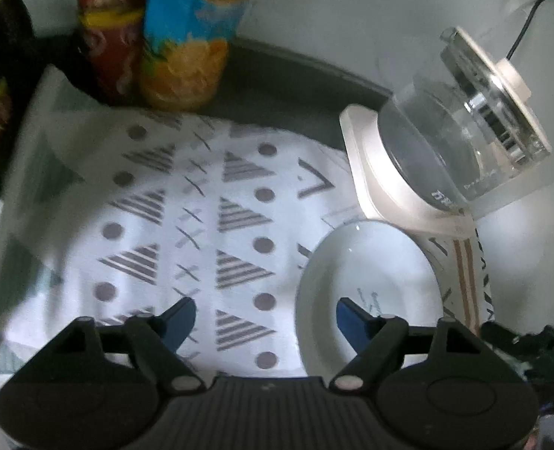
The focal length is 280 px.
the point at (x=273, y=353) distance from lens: 20 centimetres
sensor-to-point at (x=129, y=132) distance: 22 centimetres
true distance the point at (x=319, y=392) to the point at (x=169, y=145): 23 centimetres
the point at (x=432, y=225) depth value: 30 centimetres
